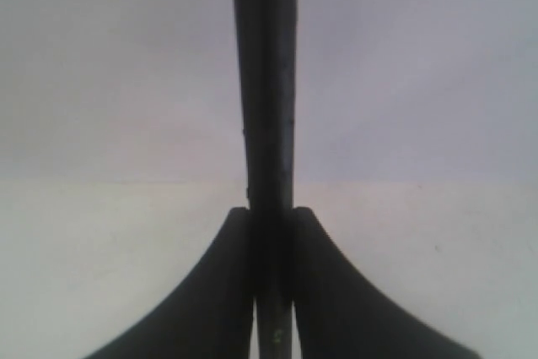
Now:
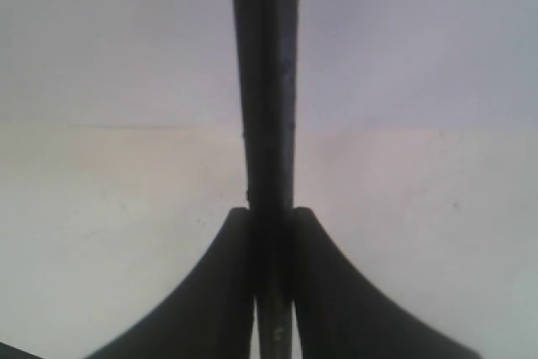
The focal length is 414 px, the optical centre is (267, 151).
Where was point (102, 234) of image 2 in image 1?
[108, 273]
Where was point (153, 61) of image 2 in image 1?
[162, 128]
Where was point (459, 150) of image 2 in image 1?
[434, 203]
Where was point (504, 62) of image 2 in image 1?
[470, 131]
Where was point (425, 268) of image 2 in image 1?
[408, 305]
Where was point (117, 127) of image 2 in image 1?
[127, 182]
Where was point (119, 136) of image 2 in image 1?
[128, 189]
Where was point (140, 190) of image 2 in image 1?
[145, 235]
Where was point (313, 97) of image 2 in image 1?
[302, 158]
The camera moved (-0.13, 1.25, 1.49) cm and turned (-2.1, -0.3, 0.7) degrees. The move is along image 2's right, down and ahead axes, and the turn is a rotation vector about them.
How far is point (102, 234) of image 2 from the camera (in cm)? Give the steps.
In image 1: (108, 273)
Lens distortion: small
Corrected for the turn = (108, 273) rotated by (2.1, 0.3, -0.7) degrees = (113, 258)
Disparity in y = 258 - 234 = 24 px
Pixels from centre = 258 - 151 = 107 px
Depth = (focal length · move down - pixels from centre · move ahead) / disparity = (414 · 1.25 - 107 · 1.49) / 24 = (517.5 - 159.43) / 24 = 358.07 / 24 = 14.9 cm
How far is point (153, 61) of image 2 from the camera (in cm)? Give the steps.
In image 1: (162, 128)
Lens distortion: small
Corrected for the turn = (162, 128) rotated by (2.1, 0.3, -0.7) degrees = (164, 114)
Disparity in y = 114 - 61 = 53 px
Pixels from centre = 114 - 151 = -37 px
Depth = (focal length · move down - pixels from centre · move ahead) / disparity = (414 · 1.25 - (-37) · 1.49) / 53 = (517.5 - (-55.13)) / 53 = 572.63 / 53 = 10.8 cm
